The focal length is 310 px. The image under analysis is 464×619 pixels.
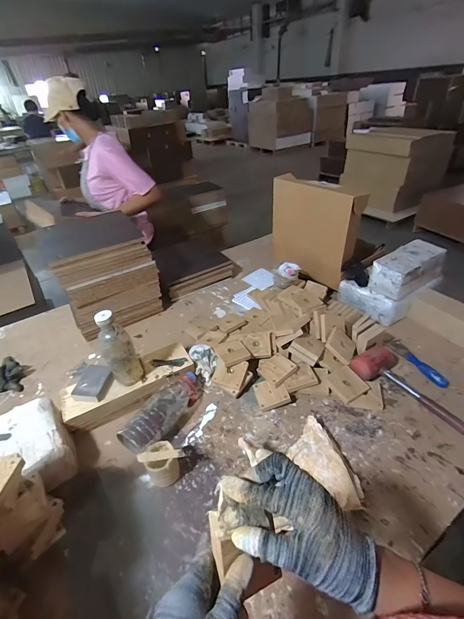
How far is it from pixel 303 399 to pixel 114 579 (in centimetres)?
53.7

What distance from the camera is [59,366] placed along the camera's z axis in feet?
3.17

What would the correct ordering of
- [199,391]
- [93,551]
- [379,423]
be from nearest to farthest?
[93,551], [379,423], [199,391]

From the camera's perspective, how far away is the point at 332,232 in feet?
3.37

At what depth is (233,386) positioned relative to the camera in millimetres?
823

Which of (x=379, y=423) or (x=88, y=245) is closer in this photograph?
(x=379, y=423)

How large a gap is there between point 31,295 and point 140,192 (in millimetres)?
1154

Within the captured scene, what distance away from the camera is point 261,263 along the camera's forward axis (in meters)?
1.63

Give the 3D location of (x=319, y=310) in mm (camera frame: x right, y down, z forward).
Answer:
(268, 4, 944)

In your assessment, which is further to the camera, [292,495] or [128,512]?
[128,512]

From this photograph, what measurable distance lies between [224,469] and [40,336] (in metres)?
0.78

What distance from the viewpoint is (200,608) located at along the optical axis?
273mm

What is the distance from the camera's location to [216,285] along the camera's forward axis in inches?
50.54

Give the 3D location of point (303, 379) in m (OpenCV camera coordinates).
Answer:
(0.187, 0.182, 0.811)

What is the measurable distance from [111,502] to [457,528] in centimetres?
146.5

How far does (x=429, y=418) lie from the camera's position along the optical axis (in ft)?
2.41

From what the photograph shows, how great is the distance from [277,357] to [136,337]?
0.48 meters

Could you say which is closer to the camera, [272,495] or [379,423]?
[272,495]

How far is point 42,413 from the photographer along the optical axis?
2.364 feet

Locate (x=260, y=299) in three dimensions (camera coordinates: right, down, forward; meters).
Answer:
(0.103, -0.036, 1.117)

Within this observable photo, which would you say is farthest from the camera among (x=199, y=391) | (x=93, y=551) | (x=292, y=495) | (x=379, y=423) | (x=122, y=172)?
(x=122, y=172)

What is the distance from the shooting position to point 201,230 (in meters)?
2.26

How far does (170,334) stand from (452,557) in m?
1.50
